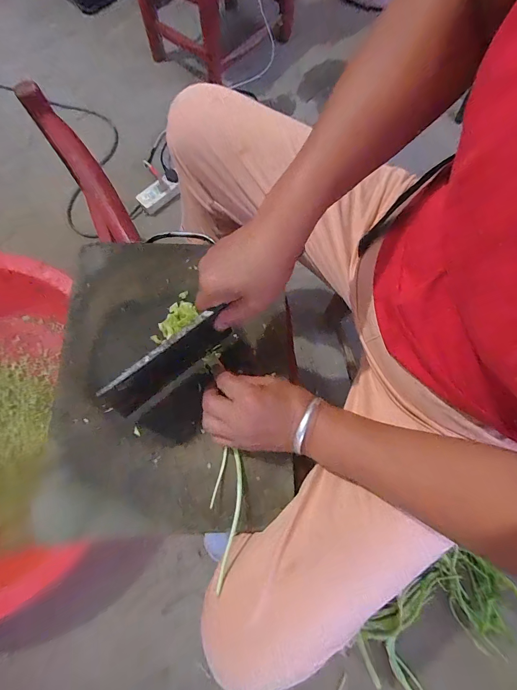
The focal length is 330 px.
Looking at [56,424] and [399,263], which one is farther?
[56,424]

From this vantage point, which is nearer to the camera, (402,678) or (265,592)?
(265,592)

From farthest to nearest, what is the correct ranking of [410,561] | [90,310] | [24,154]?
[24,154] → [90,310] → [410,561]

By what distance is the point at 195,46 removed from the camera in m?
1.09

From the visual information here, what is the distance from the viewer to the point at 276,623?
276mm

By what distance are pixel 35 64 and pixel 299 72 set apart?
0.86m

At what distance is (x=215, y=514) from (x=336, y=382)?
0.50 metres

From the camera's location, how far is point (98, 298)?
0.43 m

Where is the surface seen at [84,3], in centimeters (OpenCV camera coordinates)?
(-58.8, -115.1, 111.0)

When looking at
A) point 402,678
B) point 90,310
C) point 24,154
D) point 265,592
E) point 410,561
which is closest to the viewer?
point 265,592

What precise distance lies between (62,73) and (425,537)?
152.9 centimetres

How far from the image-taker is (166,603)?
689mm

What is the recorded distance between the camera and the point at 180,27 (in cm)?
102.9

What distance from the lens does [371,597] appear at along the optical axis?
30.6 centimetres

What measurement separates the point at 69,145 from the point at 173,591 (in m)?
0.85

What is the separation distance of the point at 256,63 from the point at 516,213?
1.20m

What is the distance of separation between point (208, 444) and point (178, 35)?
4.286ft

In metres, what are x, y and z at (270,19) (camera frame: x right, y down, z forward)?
(0.036, -0.983, 0.997)

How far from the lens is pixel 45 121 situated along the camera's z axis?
514 millimetres

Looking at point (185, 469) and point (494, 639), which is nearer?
point (185, 469)

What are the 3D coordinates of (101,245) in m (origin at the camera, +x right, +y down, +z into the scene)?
(-0.213, -0.135, 0.446)

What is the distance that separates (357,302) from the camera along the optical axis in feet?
1.31

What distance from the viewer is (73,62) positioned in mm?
1103
